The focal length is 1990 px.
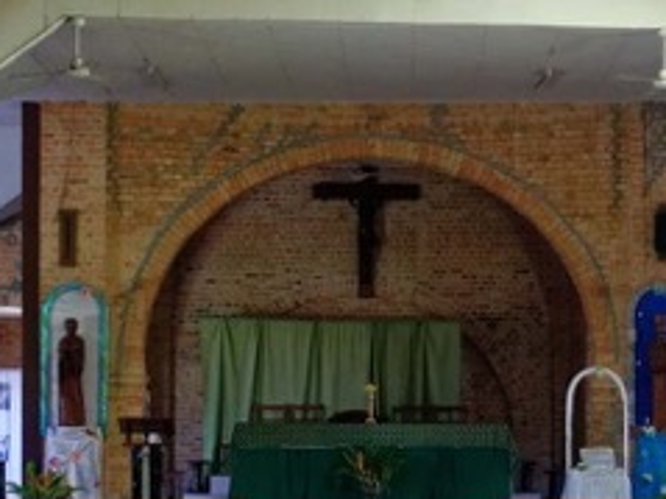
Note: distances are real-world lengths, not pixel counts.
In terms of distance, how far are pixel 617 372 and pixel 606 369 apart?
18.5 inches

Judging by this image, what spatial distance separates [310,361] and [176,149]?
12.7ft

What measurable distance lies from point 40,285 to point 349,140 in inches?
141

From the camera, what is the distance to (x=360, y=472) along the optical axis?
62.7 ft

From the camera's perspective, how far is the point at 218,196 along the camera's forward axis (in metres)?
21.0

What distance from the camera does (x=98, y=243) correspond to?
68.3 feet

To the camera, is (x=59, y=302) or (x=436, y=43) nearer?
(x=436, y=43)

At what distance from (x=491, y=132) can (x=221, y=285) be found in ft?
15.2

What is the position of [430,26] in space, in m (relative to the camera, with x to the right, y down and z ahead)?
(0.79, -1.81, 16.31)

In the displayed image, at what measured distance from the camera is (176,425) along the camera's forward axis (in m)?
23.9

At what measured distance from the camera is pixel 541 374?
24.0m

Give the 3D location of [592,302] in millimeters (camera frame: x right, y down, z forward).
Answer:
(2698, 551, 20696)

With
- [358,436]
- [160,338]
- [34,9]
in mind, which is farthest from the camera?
[160,338]

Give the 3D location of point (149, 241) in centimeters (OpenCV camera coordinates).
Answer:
(-193, -8, 2093)

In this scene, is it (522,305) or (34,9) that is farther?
(522,305)

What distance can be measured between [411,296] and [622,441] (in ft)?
14.2

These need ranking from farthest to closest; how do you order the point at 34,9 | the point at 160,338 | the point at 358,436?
the point at 160,338, the point at 358,436, the point at 34,9

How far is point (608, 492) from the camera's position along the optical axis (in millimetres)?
17866

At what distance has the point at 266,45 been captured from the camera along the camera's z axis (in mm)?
17816

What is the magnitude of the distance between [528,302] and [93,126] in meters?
6.19

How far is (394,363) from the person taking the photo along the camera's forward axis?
2380 cm

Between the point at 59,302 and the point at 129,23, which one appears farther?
the point at 59,302

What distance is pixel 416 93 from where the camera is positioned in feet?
67.0
